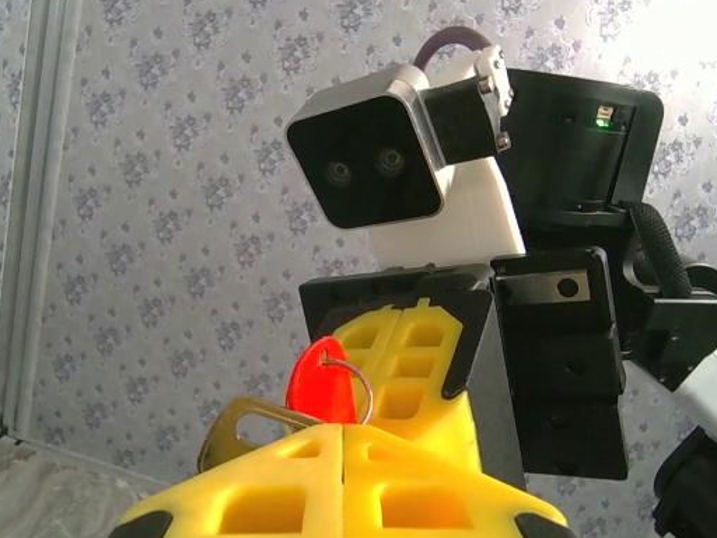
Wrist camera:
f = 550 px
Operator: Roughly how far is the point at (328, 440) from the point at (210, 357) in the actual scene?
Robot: approx. 74.1 cm
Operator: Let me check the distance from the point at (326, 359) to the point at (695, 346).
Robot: approx. 21.9 cm
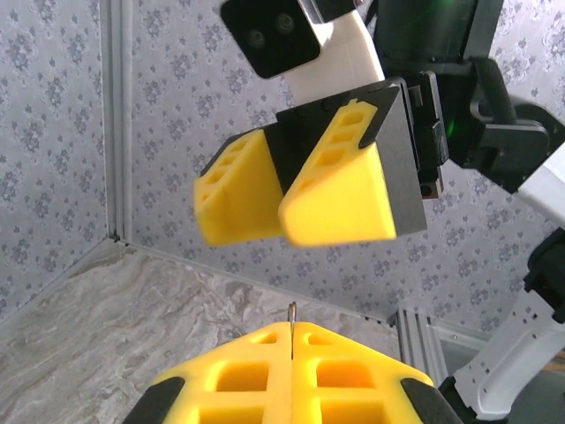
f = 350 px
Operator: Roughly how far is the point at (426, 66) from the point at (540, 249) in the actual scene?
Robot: approx. 31.9 cm
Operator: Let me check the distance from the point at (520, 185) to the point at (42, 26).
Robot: approx. 66.3 cm
